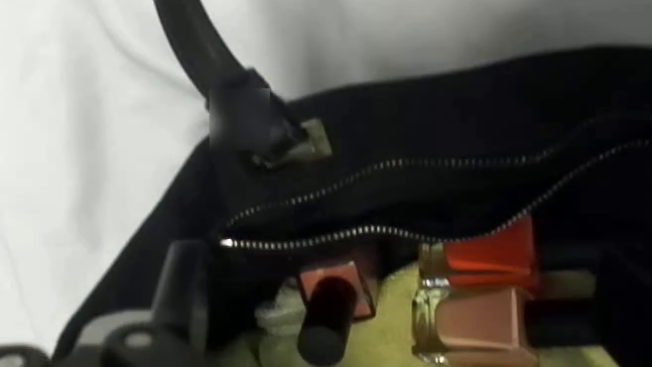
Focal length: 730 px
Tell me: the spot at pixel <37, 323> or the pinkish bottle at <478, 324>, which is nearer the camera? the pinkish bottle at <478, 324>
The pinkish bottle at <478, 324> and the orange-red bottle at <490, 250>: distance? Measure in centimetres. 3.4 cm
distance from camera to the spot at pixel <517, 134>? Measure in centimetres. 22.5 cm
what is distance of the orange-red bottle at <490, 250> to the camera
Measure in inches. 10.5 in
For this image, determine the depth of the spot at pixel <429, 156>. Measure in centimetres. 23.3 cm
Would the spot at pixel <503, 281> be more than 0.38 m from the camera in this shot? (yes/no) no
